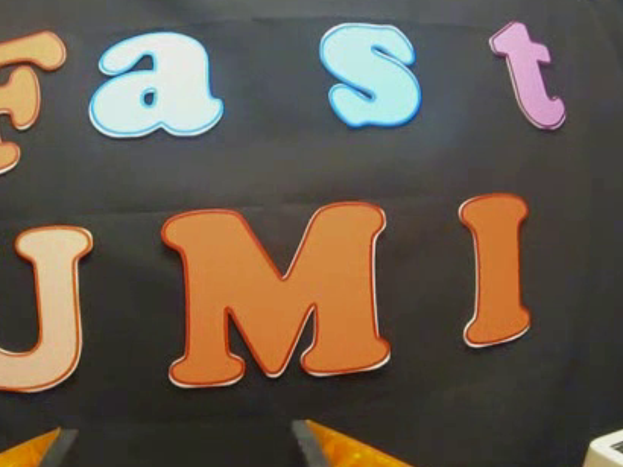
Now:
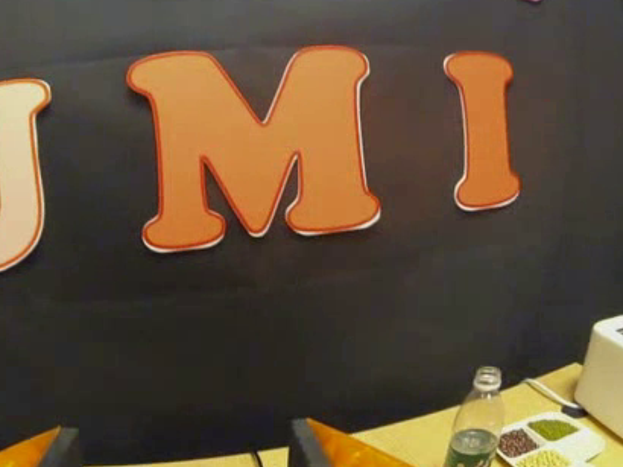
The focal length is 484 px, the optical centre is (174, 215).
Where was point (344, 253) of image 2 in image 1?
[355, 390]
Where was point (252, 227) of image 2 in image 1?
[270, 369]
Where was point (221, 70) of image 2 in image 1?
[247, 228]
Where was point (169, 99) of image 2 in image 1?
[199, 255]
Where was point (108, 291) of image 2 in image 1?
[134, 416]
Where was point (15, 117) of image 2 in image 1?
[60, 261]
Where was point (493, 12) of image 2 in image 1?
[510, 146]
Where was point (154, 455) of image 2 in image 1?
out of view
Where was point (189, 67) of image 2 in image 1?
[218, 225]
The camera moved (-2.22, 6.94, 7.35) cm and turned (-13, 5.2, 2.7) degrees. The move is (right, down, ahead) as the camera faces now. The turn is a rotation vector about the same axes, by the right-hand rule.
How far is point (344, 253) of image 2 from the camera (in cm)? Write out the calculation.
In image 1: (355, 390)
Lens distortion: too large to triangulate
Depth by eye ≈ 65.2 cm
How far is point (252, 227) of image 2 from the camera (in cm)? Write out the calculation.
In image 1: (270, 369)
Lens distortion: too large to triangulate
Depth by eye ≈ 64.1 cm
